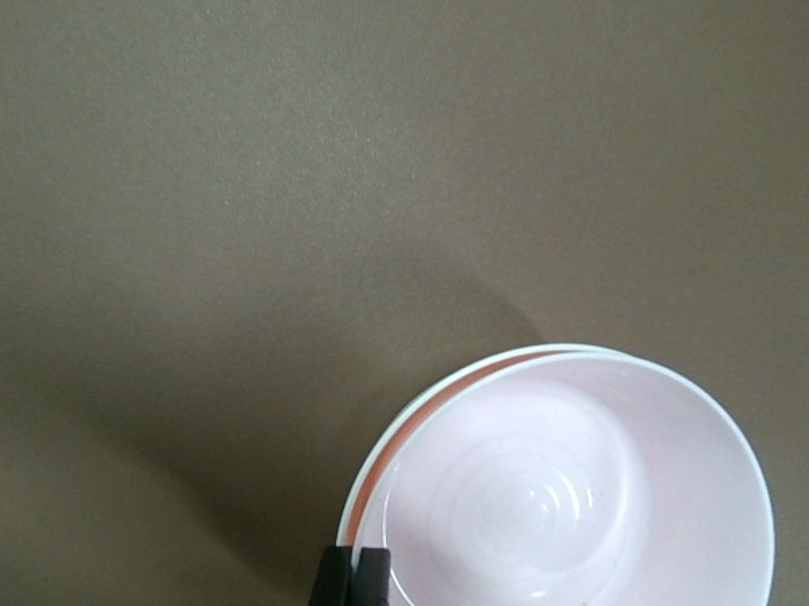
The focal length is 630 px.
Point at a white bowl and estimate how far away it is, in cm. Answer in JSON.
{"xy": [566, 499], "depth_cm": 19.5}
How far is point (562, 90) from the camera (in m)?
0.196
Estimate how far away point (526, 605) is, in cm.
19.9
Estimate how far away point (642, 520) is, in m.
0.192
